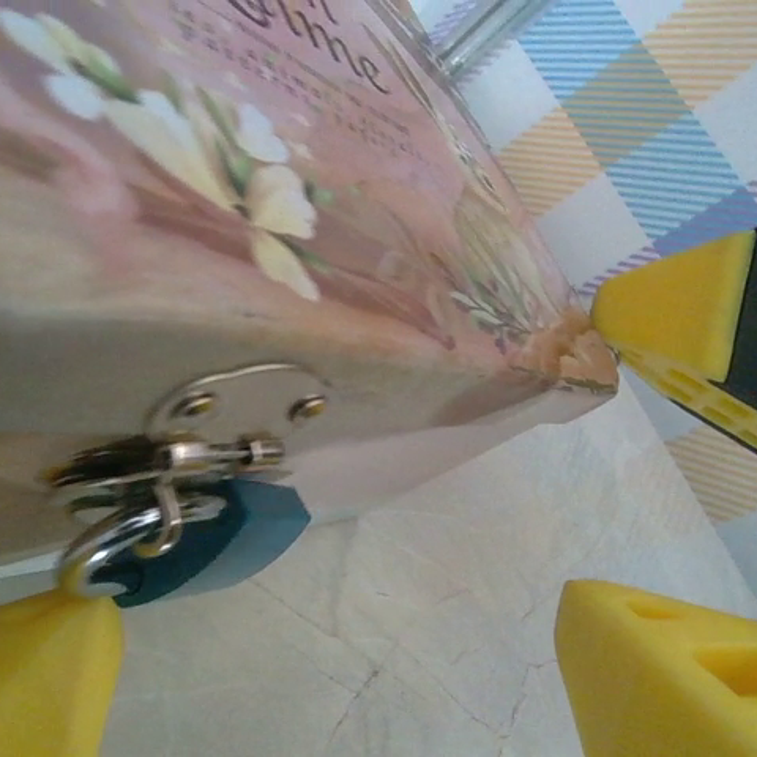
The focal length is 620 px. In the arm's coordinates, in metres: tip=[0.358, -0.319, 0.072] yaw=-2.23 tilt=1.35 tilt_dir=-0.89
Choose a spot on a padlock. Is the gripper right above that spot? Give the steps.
Padlock: pixel (210, 544)
Where the gripper would land: (150, 699)
Offset right in the picture ~ -0.024 m (measured parallel to the ground, though from here the point appears right of the landing spot)
Offset up in the picture ~ 0.002 m
Picture right, in the arm's axes = (cos(yaw), sin(yaw)) = (cos(-2.23), sin(-2.23)) = (-0.612, -0.790)
Picture up, in the arm's axes = (-sin(yaw), cos(yaw)) = (0.790, -0.612)
Move = offset right * picture right + offset up * picture up = -0.024 * (-0.612, -0.790) + 0.002 * (0.790, -0.612) = (0.016, 0.018) m
New position = tip + move = (0.358, -0.319) + (0.016, 0.018) = (0.374, -0.301) m
Length of the move = sqrt(0.016**2 + 0.018**2) = 0.024 m
Lined up (within 0.02 m)? 0.024 >= 0.02, so no
